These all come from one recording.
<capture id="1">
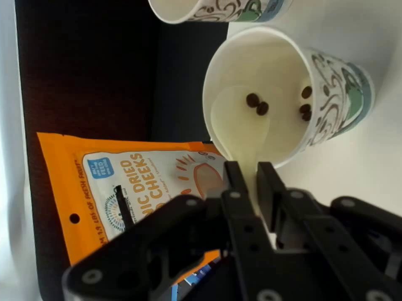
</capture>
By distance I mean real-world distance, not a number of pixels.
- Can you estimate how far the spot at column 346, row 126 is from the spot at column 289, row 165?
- 3.9 inches
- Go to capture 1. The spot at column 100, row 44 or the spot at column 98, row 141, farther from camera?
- The spot at column 100, row 44
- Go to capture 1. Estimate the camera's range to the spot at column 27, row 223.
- 40.2 inches
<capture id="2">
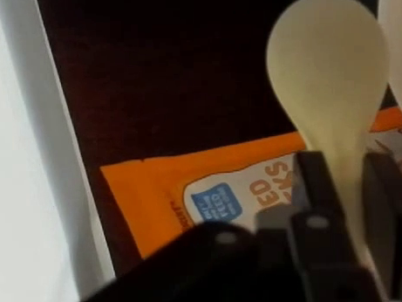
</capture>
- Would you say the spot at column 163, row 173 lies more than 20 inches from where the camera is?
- No
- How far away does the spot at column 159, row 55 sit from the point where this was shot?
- 34.9 inches
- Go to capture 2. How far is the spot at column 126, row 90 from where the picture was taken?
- 35.1 inches
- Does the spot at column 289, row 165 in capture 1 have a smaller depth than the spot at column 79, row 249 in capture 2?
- Yes
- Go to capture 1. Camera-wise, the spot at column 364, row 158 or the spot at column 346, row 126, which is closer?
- The spot at column 346, row 126
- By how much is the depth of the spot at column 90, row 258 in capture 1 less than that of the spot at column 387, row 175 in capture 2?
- 2.5 inches
